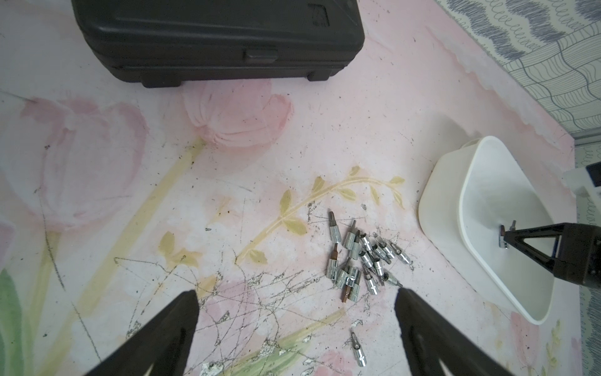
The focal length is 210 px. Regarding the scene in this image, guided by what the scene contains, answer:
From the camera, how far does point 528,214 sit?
345 mm

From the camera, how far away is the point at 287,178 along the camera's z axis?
23.2cm

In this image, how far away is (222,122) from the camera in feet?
0.688

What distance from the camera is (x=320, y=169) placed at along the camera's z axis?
250mm

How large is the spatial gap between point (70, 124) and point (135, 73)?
6.3cm

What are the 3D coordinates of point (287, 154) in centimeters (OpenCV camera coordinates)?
(-1.0, -3.0, 23.5)

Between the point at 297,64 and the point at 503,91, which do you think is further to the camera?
the point at 503,91

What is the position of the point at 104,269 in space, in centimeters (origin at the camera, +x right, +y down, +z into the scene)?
(-14.8, 6.2, 16.3)

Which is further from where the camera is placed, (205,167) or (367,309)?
(367,309)

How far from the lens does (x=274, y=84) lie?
0.237 metres

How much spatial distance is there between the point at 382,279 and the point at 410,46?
338 millimetres

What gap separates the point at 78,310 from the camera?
0.154 metres

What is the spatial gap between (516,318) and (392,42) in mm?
505

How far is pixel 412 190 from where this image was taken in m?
0.309

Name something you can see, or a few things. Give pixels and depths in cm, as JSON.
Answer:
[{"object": "white storage box", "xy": [488, 195], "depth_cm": 36.2}, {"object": "closed black tool case", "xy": [218, 39], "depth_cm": 15.6}]

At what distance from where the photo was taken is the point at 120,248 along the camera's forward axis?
0.168 metres

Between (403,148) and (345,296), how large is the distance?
209 millimetres
